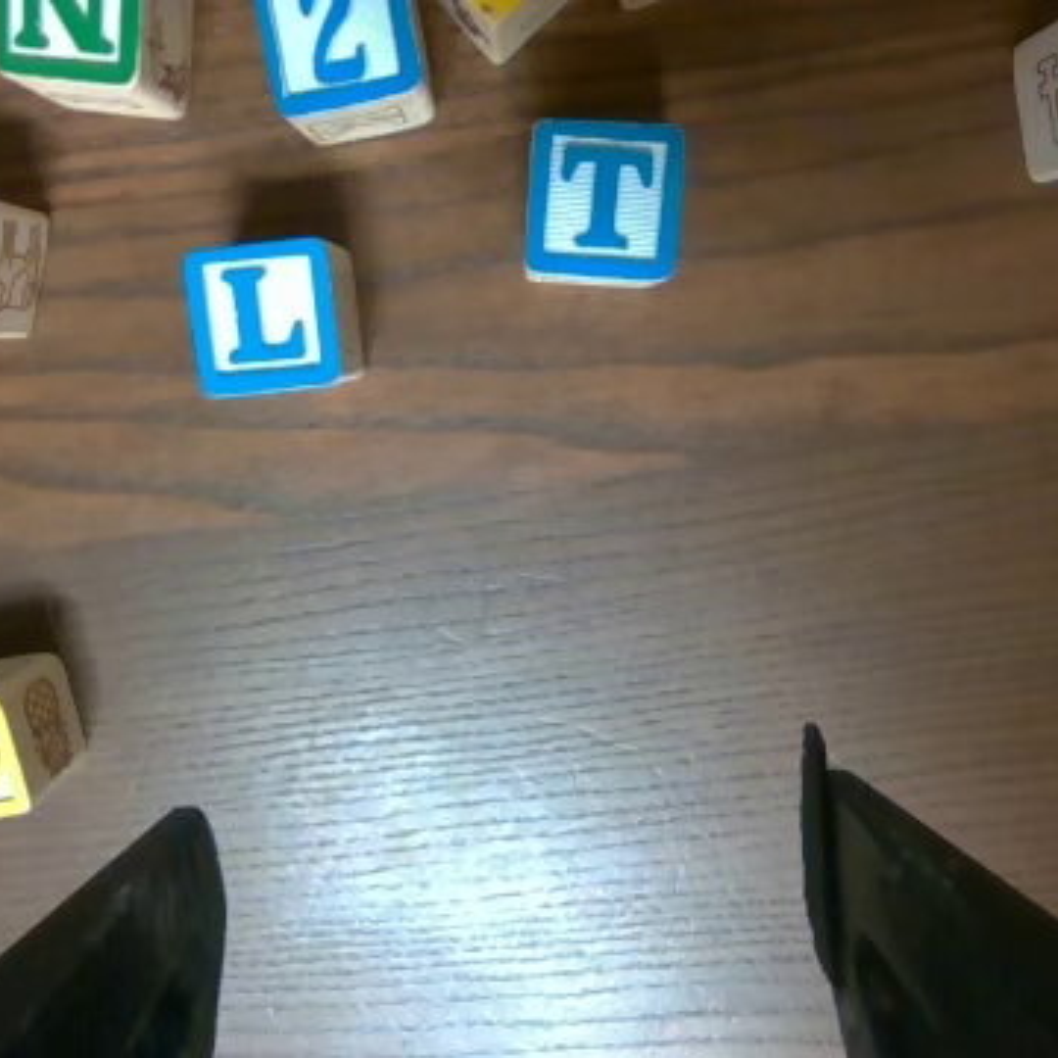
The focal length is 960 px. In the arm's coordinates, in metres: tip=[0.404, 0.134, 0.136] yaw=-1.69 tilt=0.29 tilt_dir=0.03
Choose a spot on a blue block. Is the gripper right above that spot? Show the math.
Blue block: at (603, 163)
Going straight down, the gripper lands at: (515, 583)
Error right in the image ≈ 0.018 m
Error up in the image ≈ 0.092 m
Image right, in the arm's axes = (cos(yaw), sin(yaw)) = (cos(-1.69), sin(-1.69)) = (-0.119, -0.993)
Image up, in the arm's axes = (-sin(yaw), cos(yaw)) = (0.993, -0.119)
Move = error right * image right + error up * image up = 0.018 * (-0.119, -0.993) + 0.092 * (0.993, -0.119) = (0.089, -0.029) m
Target = tip + move = (0.404, 0.134) + (0.089, -0.029) = (0.493, 0.105) m
Length of the move = sqrt(0.089^2 + (-0.029)^2) = 0.094 m
Lined up (within 0.02 m)? 0.094 >= 0.02, so no
